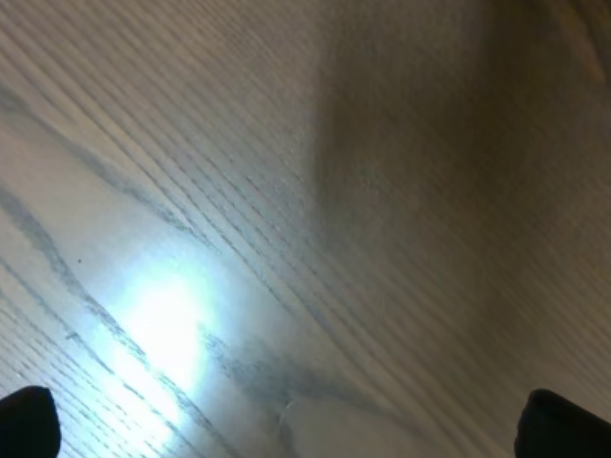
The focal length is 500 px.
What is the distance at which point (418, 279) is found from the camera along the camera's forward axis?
0.25 metres

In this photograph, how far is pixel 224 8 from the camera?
23.4cm

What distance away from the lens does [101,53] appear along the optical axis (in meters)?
0.23

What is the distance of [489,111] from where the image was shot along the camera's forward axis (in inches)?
9.55

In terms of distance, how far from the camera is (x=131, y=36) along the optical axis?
0.23 meters

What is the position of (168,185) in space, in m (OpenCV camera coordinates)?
(-0.067, -0.021, 0.243)

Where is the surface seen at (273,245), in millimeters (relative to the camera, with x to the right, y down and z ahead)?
(-16, 8, 248)

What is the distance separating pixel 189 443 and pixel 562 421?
0.22 meters

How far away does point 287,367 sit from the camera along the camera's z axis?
0.841 ft

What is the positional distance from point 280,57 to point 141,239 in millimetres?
111

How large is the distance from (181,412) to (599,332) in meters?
0.22

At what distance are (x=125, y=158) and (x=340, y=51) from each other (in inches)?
4.52

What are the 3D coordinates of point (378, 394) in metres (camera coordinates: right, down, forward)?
(0.038, 0.085, 0.259)

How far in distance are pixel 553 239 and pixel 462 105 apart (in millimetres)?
80

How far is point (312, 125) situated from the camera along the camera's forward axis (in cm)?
24.1

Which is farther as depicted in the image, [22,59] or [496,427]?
[496,427]

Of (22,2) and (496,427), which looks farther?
(496,427)

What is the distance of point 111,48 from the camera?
23.5 centimetres

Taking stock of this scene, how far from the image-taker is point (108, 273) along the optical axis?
0.815ft

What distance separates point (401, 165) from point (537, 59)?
8.0cm
